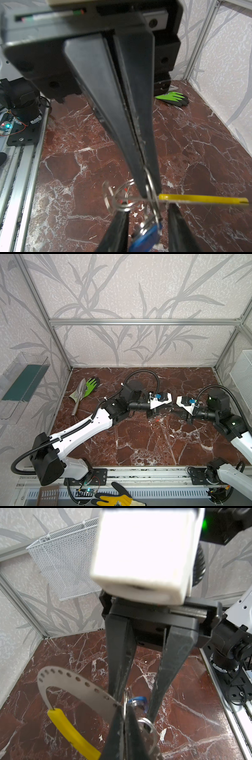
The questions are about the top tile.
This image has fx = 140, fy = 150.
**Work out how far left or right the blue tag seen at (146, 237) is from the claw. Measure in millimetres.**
right: 1

